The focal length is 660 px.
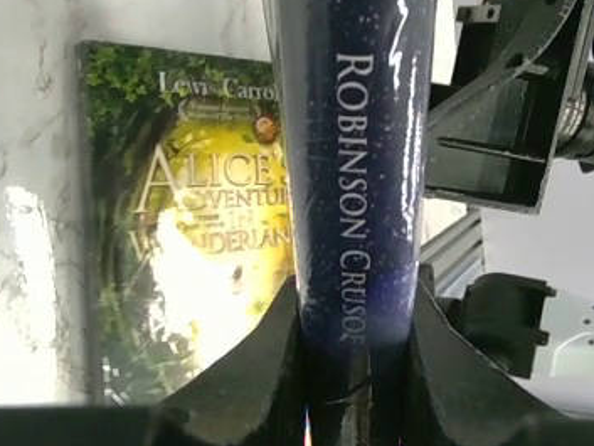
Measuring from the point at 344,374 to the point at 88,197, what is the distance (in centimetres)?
24.8

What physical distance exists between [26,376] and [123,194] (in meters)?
0.095

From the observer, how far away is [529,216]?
85.8cm

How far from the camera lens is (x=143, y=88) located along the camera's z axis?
0.343 meters

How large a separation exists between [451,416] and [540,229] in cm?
84.2

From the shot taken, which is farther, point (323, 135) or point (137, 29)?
point (137, 29)

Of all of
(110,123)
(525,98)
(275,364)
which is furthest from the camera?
(110,123)

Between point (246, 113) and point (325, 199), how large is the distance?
309 millimetres

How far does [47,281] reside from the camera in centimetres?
32.7

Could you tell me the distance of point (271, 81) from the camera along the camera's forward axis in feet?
1.307

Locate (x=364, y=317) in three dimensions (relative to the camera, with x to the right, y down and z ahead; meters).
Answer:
(0.010, 0.014, 0.097)

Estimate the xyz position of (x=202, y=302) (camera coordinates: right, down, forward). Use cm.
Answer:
(-5.0, 4.2, 36.5)

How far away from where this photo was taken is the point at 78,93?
1.106ft

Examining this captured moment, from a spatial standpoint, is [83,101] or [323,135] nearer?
[323,135]

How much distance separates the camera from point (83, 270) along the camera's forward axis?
34.3 cm

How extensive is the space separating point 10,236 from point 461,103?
0.684 ft

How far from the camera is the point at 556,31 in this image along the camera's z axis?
0.851 feet

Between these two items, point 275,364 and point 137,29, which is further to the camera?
point 137,29

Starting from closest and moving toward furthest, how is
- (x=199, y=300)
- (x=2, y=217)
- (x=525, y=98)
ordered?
(x=525, y=98) → (x=2, y=217) → (x=199, y=300)

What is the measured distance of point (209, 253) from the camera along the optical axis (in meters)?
0.368

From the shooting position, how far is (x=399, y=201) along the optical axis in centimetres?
8.5

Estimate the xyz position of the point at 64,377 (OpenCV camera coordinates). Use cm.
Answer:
(-11.2, 7.5, 33.6)
